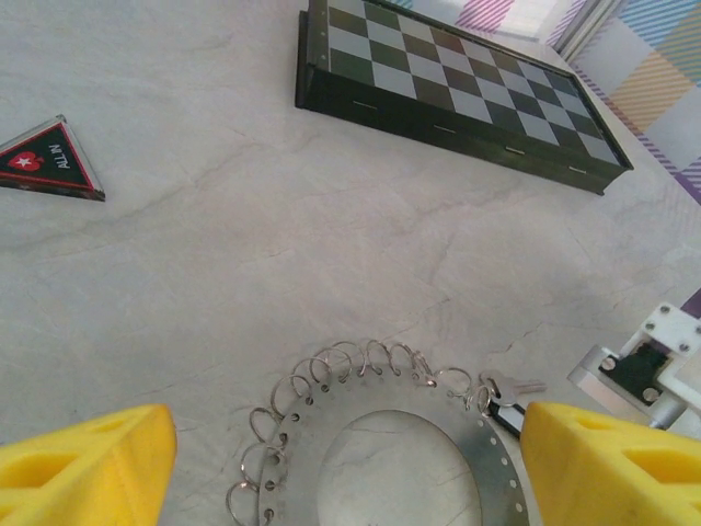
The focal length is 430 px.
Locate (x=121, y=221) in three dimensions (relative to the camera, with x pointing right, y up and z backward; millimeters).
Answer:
(-132, 25, -252)

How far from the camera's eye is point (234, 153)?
0.316m

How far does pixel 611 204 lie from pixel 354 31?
1.102 feet

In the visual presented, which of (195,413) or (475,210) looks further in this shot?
(475,210)

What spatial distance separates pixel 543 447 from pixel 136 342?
0.195 meters

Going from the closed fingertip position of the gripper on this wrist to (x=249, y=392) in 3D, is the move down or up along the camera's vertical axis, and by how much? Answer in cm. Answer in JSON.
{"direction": "down", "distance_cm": 3.1}

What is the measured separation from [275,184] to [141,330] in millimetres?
141

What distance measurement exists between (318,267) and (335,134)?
0.146m

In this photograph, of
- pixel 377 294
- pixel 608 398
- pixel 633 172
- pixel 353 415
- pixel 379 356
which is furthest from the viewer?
pixel 633 172

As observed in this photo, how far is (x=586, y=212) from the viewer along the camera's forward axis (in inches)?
17.63

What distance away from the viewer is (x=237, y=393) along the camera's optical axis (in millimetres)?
219

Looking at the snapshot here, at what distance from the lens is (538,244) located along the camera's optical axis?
15.12 inches

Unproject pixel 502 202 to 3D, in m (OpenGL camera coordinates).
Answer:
(0.148, 0.058, -0.402)

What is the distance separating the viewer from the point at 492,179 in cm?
41.9

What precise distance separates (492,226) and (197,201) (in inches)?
9.63

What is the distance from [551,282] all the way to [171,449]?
34.2cm

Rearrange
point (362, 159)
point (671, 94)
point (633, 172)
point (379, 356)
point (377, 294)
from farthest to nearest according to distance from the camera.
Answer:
1. point (671, 94)
2. point (633, 172)
3. point (362, 159)
4. point (377, 294)
5. point (379, 356)

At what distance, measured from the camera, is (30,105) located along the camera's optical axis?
0.277 meters

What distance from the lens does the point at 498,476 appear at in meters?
0.242

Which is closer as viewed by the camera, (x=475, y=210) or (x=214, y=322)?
(x=214, y=322)

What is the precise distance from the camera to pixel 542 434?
0.085 meters

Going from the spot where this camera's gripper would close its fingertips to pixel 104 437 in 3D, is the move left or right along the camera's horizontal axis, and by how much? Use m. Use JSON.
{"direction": "left", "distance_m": 0.043}

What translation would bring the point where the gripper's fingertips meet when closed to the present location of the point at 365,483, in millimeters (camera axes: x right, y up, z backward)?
(10, -75, -123)

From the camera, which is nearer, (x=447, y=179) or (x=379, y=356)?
(x=379, y=356)

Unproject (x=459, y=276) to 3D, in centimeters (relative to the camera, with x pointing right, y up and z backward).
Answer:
(8.7, -0.9, -32.5)

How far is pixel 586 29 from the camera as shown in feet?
2.364

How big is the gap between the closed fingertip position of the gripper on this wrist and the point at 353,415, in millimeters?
149
